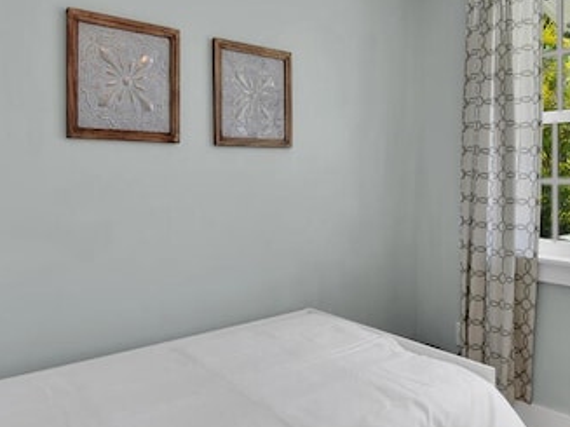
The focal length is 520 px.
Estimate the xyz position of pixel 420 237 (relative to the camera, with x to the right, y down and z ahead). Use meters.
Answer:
(0.79, 0.14, 2.94)

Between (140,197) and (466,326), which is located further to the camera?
(466,326)

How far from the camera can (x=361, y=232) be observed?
8.94ft

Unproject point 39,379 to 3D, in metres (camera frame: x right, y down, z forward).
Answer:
(-0.72, 0.49, 1.74)

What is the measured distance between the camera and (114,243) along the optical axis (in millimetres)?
1996

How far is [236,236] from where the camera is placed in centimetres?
229

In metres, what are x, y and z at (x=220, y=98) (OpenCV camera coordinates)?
(-0.25, -0.48, 2.18)

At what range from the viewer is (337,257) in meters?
2.64

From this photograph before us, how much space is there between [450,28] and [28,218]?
216cm

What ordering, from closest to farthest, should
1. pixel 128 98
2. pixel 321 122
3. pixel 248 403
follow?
1. pixel 248 403
2. pixel 128 98
3. pixel 321 122

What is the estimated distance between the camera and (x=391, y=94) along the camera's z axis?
9.22 ft

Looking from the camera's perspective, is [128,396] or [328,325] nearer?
[128,396]

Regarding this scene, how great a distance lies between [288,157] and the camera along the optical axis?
7.97 ft

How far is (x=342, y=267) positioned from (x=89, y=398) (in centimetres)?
138

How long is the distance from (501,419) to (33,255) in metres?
1.55

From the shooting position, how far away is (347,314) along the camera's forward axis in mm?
2689

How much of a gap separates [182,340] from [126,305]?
238 mm

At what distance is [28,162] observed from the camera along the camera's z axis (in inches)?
71.5

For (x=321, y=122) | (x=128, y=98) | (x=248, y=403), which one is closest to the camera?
(x=248, y=403)

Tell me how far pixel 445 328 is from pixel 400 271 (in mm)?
394

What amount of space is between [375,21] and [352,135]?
0.64 m

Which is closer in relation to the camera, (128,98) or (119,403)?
(119,403)

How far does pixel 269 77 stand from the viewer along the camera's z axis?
7.61 feet
